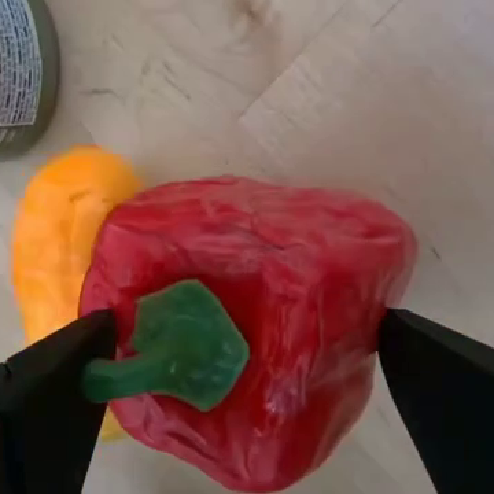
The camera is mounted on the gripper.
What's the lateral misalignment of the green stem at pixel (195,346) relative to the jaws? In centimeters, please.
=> 1.2 to the left
